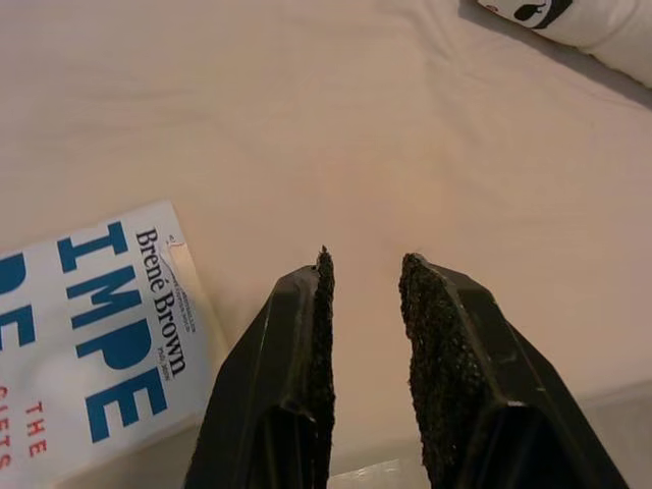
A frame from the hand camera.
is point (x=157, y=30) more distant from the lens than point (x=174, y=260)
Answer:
yes
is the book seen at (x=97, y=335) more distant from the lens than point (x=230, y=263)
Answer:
no
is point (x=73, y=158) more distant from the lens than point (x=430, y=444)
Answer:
yes
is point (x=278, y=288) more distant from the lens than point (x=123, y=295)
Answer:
no
